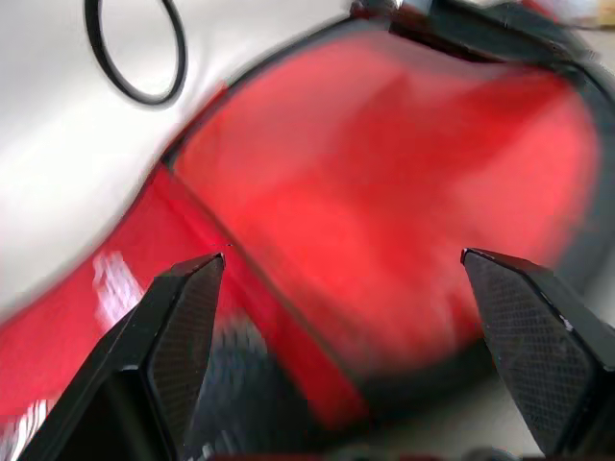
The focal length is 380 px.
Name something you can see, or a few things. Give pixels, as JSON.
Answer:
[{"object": "red cloth", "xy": [383, 202]}]

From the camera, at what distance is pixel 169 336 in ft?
0.219

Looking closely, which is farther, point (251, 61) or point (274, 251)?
point (251, 61)

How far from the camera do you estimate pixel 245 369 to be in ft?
0.365

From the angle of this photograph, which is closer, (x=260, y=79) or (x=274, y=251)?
(x=274, y=251)

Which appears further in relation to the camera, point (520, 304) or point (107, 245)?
point (107, 245)

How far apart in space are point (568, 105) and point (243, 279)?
0.447 ft

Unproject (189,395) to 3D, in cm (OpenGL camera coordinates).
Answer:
(-2.3, -3.3, -7.6)

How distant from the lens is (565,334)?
6.4cm

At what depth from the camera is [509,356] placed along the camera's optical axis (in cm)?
8.3

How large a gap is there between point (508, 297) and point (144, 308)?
75 millimetres

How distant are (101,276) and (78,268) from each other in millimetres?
13

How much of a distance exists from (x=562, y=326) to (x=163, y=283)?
0.245 ft

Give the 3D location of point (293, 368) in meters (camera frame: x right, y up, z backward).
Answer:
(-0.003, -0.040, -0.110)

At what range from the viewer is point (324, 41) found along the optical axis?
19.6cm

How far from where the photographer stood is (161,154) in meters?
0.179

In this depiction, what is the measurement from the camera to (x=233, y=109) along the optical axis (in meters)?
0.185

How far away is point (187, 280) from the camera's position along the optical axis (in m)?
0.078
